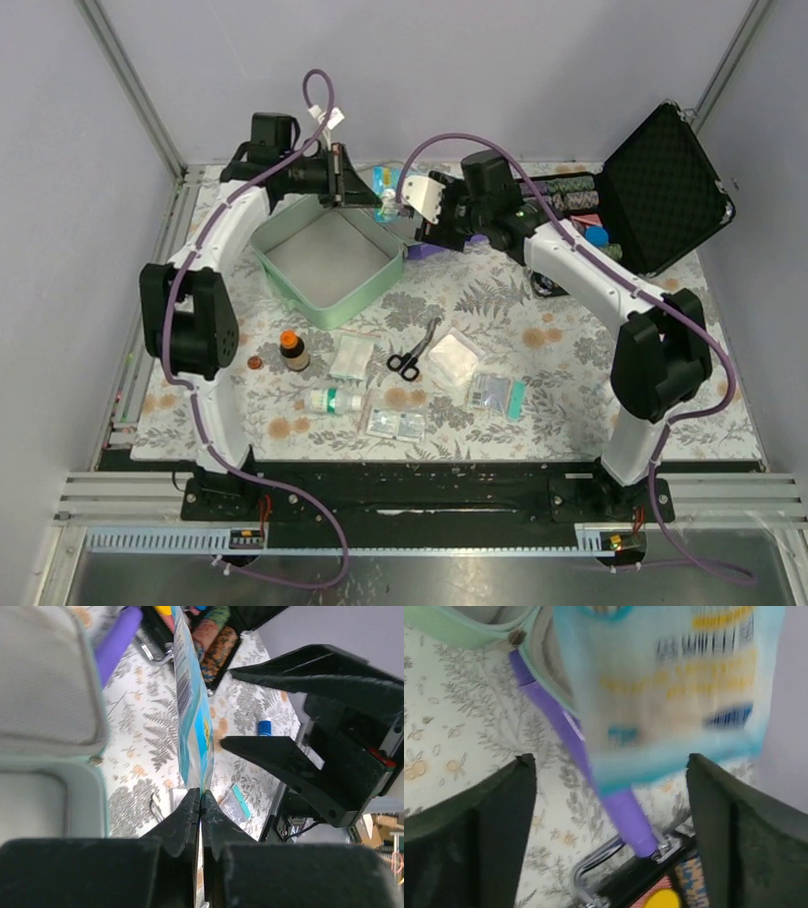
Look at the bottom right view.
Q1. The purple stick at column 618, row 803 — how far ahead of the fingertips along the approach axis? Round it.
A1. Approximately 0.08m.

